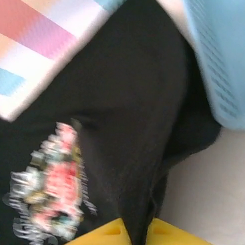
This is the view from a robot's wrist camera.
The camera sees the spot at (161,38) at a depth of 36.8 centimetres.
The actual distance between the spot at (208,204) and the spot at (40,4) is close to 44.1 centimetres.
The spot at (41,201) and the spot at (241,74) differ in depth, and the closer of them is the spot at (241,74).
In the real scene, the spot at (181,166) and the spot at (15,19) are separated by 40.9 centimetres, point to point.
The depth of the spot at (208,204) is 30.3 centimetres.
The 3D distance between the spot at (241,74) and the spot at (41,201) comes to 38.8 centimetres.
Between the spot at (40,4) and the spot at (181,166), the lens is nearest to the spot at (181,166).
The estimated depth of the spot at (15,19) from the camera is 50.5 centimetres.
